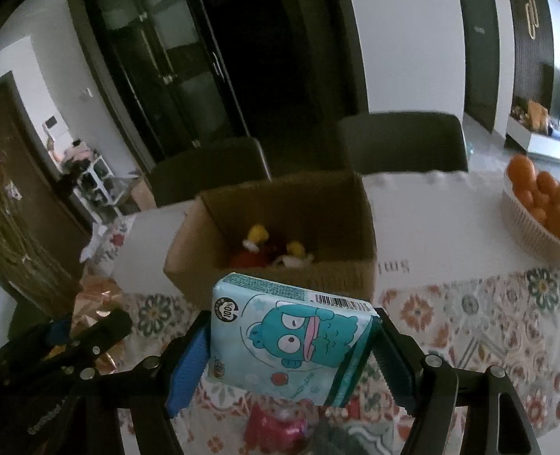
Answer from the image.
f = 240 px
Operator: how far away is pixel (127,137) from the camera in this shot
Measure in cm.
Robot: 136.6 cm
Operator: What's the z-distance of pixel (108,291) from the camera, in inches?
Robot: 4.9 in
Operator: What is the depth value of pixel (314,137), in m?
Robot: 1.501 m
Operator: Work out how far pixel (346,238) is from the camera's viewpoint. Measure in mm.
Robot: 370 mm
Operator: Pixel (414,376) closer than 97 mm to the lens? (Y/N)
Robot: Y
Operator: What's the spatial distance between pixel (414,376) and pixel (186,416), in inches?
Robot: 13.7 in
